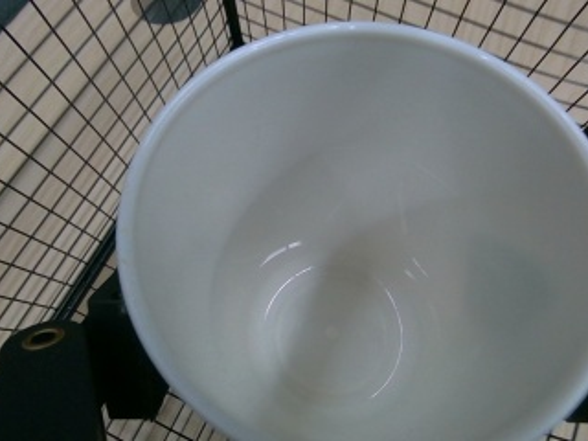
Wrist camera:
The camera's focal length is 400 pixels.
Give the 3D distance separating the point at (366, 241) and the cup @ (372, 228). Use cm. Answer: 0.5 cm
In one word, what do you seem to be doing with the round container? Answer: Grasping
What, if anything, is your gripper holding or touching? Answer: The dark gripper parts at the edges appear to be around a large white, round container, possibly gripping it.
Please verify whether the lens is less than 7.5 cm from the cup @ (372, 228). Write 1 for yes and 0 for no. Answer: 0
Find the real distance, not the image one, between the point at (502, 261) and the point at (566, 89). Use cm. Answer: Close to 22.7 cm.
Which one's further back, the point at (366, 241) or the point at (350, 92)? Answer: I'd go with the point at (366, 241).
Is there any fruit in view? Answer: No, none.
